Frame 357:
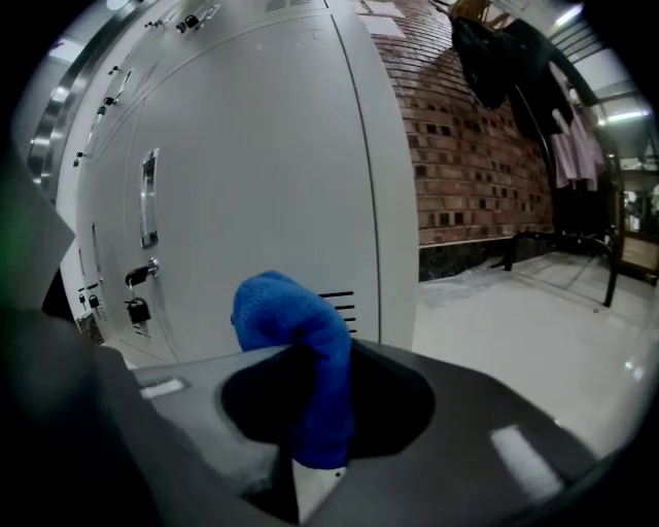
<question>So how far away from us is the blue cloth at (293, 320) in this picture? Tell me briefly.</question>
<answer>About 3.4 in from the camera.</answer>
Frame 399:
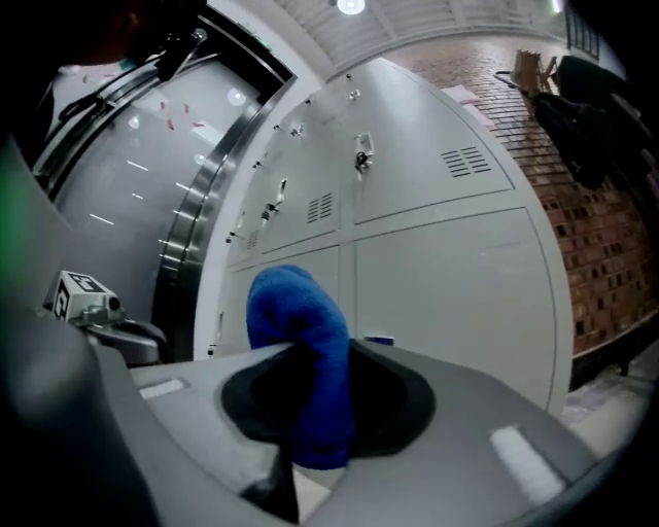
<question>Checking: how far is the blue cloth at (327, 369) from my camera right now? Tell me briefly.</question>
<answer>3.4 in or so.</answer>
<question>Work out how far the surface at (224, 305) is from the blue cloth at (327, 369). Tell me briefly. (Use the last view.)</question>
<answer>About 22.6 in apart.</answer>
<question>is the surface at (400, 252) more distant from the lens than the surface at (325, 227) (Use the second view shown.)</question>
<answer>No.</answer>
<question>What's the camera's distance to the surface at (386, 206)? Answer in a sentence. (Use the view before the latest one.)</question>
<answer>It's about 3.9 in away.</answer>
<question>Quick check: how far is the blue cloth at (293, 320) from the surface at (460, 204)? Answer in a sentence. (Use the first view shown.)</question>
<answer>The distance is about 28.6 in.</answer>
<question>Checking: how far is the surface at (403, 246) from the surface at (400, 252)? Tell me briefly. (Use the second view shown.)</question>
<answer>About 0.4 in.</answer>
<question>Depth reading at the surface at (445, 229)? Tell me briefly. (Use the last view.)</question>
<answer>Looks like 7.0 in.</answer>
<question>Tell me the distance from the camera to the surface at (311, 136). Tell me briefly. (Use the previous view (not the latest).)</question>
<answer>3.6 in.</answer>
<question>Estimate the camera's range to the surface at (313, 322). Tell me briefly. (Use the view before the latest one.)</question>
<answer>Roughly 3.4 in.</answer>
